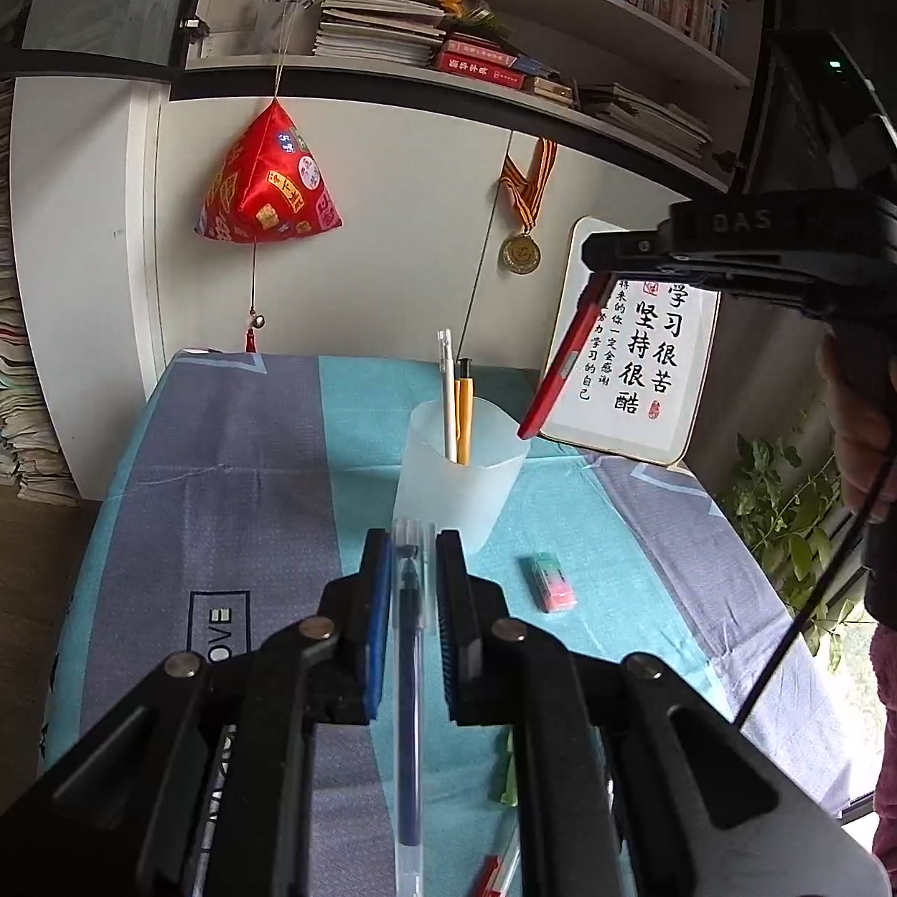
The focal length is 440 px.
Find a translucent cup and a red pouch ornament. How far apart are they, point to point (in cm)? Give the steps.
Translucent cup: at (445, 494), depth: about 25.8 cm
Red pouch ornament: at (266, 195), depth: about 41.8 cm
Gap across the image: about 35.2 cm
Depth gap = 41.8 - 25.8 = 16.0 cm
Straight-line distance = sqrt(gap across the image^2 + depth gap^2) = sqrt(35.2^2 + 16.0^2) = 38.7 cm
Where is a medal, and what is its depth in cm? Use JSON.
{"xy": [517, 253], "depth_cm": 65.6}
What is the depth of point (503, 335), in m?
0.76
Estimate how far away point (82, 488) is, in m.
0.74
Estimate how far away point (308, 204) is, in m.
0.49
